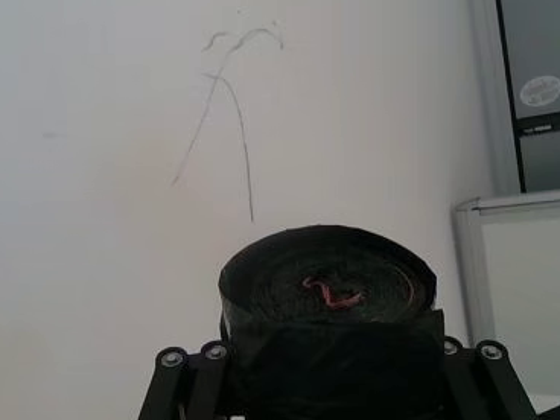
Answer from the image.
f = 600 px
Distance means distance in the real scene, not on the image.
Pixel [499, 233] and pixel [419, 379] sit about 80.7 cm from each other.
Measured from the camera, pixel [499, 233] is 89.0 cm away.
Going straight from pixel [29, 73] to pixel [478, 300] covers 80.4 cm.
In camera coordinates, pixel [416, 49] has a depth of 76.3 cm.
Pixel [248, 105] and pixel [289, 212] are 9.1 cm apart.
